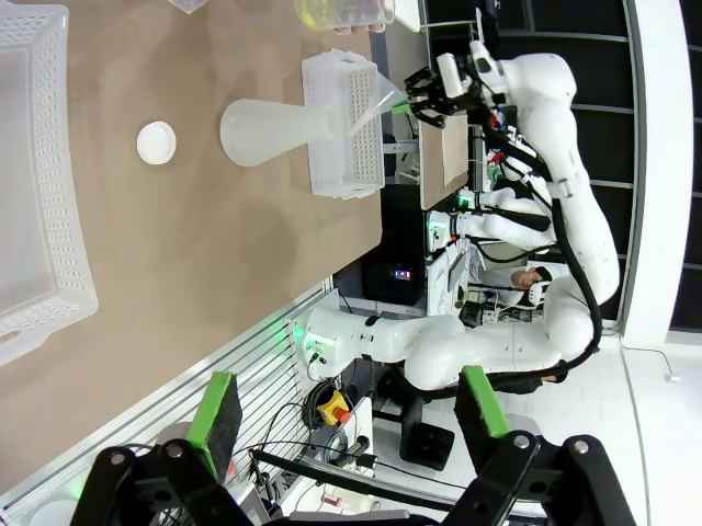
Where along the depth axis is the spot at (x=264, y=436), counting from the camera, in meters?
0.904 meters
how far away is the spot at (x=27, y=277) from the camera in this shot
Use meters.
0.302 meters
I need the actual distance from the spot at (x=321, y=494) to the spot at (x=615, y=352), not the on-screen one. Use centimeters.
430.3 centimeters
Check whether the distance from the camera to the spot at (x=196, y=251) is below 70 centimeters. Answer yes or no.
Yes
